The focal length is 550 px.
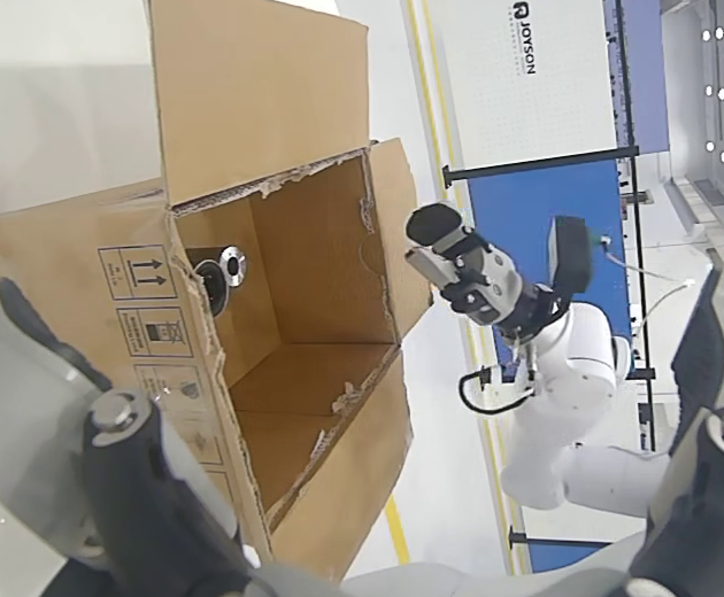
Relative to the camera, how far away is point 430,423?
300.8 centimetres

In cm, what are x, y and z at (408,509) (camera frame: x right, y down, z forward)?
(22.7, 101.6, 272.2)

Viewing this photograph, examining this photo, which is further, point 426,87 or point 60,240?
point 426,87

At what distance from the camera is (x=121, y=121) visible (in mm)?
488

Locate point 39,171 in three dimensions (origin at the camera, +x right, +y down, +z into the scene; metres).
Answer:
(-0.235, -0.093, 0.424)

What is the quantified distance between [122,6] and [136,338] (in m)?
0.317

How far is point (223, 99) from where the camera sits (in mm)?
337

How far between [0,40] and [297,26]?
0.206m

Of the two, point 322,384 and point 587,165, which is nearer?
point 322,384

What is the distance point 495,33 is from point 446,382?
203.6cm

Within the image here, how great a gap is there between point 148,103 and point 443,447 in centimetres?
291.3

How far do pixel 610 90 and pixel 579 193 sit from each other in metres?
0.615

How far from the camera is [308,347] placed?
0.684 m

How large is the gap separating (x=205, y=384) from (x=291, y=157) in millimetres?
179

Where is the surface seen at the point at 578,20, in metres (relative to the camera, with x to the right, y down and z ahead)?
(1.152, -1.498, 2.706)

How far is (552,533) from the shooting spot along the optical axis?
3.813m

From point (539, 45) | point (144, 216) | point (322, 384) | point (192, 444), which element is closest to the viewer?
point (144, 216)

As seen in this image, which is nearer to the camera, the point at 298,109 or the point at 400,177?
the point at 298,109

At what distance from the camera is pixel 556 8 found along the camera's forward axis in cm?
273.1

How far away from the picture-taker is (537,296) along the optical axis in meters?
0.527

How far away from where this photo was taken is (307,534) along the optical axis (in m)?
0.439

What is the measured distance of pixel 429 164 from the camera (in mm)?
3214

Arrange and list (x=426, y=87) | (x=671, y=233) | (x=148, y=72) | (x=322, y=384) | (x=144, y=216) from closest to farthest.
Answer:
(x=144, y=216)
(x=148, y=72)
(x=322, y=384)
(x=426, y=87)
(x=671, y=233)
